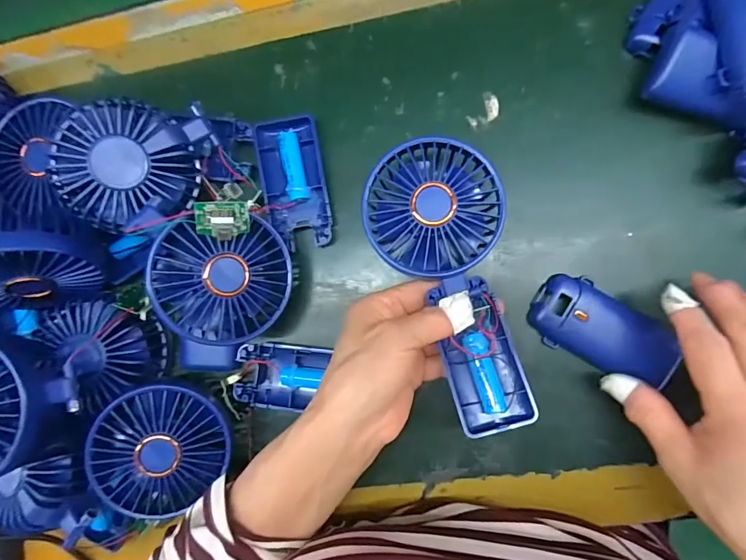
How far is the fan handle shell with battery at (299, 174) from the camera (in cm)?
30.8
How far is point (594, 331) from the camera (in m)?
0.27
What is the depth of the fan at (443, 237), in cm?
26.8
